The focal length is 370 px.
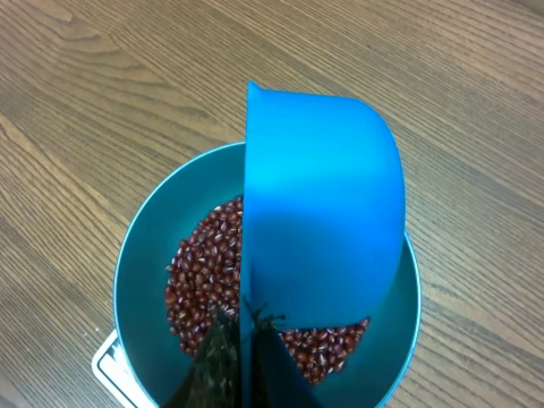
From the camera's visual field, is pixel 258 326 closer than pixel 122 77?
Yes

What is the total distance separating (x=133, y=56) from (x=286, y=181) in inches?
12.71

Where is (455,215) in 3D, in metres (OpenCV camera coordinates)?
(0.148, 0.010, 0.306)

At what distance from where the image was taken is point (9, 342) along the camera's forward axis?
0.979ft

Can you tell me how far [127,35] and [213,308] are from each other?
11.16 inches

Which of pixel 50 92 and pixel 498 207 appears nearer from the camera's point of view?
pixel 498 207

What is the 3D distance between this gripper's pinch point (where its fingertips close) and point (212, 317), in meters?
0.162

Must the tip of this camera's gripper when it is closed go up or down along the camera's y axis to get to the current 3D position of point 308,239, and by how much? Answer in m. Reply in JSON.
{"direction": "up", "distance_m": 0.025}

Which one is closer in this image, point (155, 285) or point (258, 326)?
point (258, 326)

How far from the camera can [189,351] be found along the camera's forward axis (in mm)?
241

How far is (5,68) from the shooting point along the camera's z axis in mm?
356

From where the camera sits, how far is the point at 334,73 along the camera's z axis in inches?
13.34

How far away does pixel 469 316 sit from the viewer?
0.949 feet

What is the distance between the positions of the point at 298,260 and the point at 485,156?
282 millimetres

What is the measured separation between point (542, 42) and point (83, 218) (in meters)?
0.437

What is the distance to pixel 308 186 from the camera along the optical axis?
9.9cm

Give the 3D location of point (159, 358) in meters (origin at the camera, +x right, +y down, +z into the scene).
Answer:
(-0.068, 0.093, 0.217)

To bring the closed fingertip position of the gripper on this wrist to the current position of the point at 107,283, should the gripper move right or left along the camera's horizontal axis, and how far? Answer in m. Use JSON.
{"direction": "left", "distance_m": 0.135}

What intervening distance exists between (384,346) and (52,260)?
0.277 metres

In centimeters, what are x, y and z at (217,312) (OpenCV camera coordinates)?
(-3.8, 7.4, 24.9)

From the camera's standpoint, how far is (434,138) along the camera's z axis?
0.321m

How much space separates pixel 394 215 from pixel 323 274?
26 mm

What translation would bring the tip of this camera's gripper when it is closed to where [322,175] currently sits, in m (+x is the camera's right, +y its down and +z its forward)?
(0.019, -0.042, 0.005)

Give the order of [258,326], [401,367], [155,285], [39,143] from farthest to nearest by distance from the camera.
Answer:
[39,143], [155,285], [401,367], [258,326]

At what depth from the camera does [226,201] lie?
0.876 ft

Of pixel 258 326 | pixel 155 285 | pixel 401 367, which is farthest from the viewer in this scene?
pixel 155 285

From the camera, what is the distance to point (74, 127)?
0.339 m
